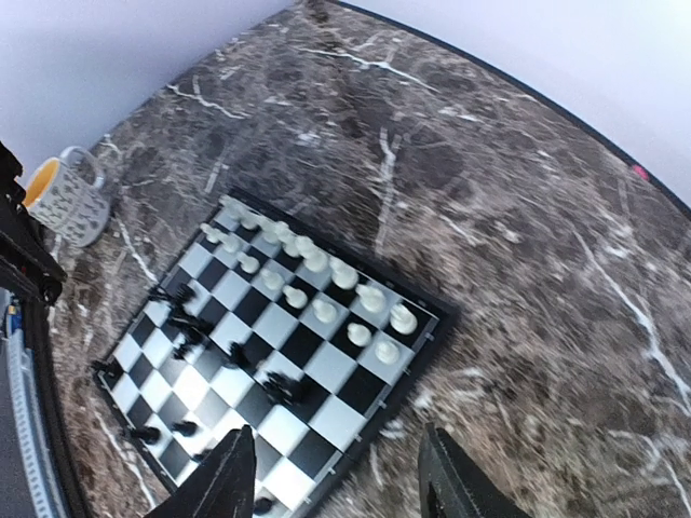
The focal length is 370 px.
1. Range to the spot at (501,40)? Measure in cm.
38.5 centimeters.
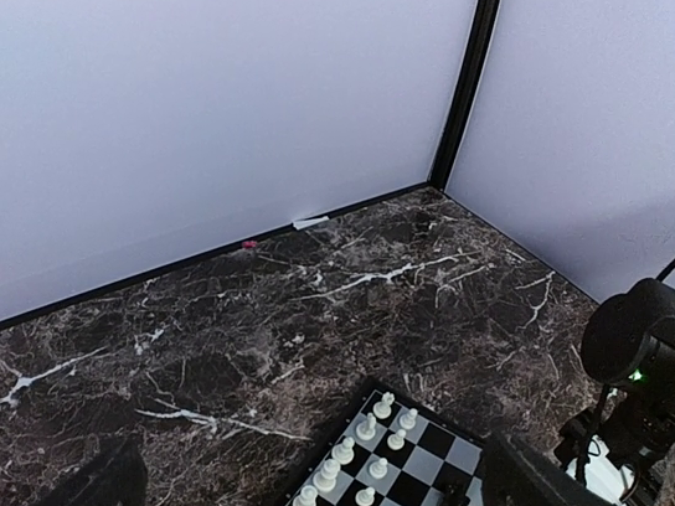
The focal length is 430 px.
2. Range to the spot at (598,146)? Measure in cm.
61.8 centimeters.
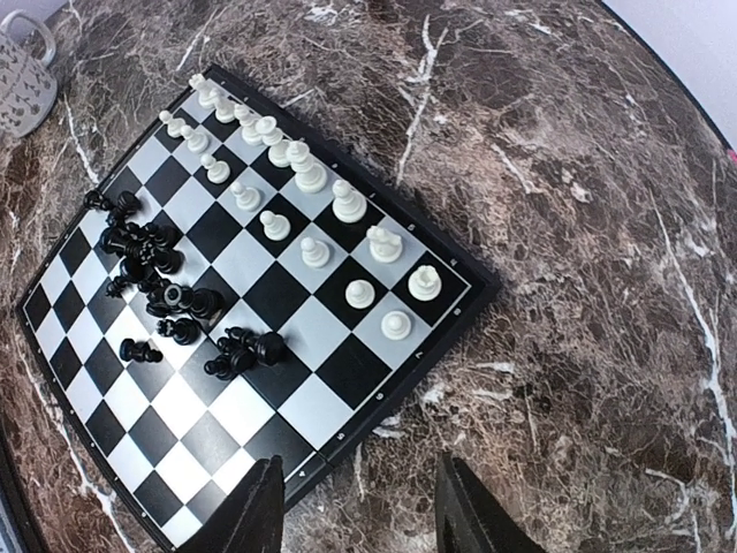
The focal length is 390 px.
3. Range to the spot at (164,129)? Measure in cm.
27.2 centimeters.
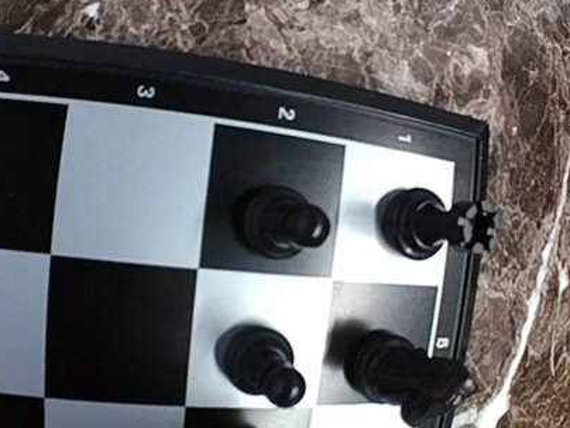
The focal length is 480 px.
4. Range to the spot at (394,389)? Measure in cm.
10.2 centimeters.
